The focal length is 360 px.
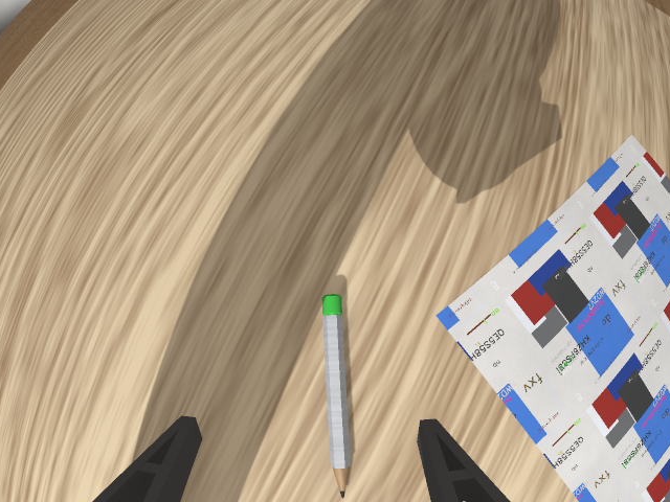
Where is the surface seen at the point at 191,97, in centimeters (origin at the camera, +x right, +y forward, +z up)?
(-10.9, 24.1, 11.4)

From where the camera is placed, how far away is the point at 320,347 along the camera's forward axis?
0.179 m

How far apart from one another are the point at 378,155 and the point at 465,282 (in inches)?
3.52

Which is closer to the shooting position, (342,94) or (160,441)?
(160,441)

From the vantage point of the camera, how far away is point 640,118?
0.201 metres

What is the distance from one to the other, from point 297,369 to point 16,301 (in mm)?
238

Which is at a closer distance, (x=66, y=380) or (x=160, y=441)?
(x=160, y=441)

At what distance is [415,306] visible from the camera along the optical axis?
0.592 ft

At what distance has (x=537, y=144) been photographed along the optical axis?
0.661ft

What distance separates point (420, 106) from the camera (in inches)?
8.56

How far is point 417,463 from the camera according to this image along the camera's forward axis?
156mm

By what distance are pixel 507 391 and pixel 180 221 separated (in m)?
0.210

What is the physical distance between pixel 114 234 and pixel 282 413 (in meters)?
0.158

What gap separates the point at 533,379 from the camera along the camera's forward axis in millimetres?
162

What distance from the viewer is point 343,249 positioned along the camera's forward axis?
0.635 ft

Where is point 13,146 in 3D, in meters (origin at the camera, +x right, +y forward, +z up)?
(-0.339, 0.264, 0.107)
